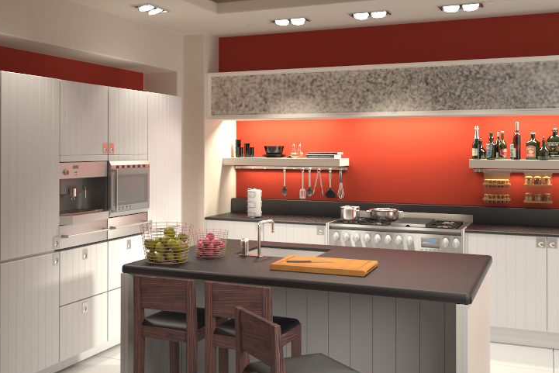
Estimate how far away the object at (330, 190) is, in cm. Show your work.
Endpoints: (328, 169), (332, 197)
True span ≈ 31.4 cm
Span in the image = √((332 - 328)² + (197 - 169)²) = 28 px
Focal length ≈ 690 px
Depth = focal length × true span / span in the image = 690 × 31.4 / 28 = 773.8 cm
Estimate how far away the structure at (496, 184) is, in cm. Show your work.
Endpoints: (496, 170), (496, 203)
True span ≈ 32.6 cm
Span in the image = 203 - 170 = 33 px
Depth = focal length × true span / span in the image = 690 × 32.6 / 33 = 681.6 cm
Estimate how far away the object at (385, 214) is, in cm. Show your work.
Endpoints: (367, 212), (402, 212)
True span ≈ 36.1 cm
Span in the image = 402 - 367 = 35 px
Depth = focal length × true span / span in the image = 690 × 36.1 / 35 = 711.7 cm
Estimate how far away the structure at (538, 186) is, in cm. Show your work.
Endpoints: (538, 170), (538, 205)
True span ≈ 33.7 cm
Span in the image = 205 - 170 = 35 px
Depth = focal length × true span / span in the image = 690 × 33.7 / 35 = 664.4 cm
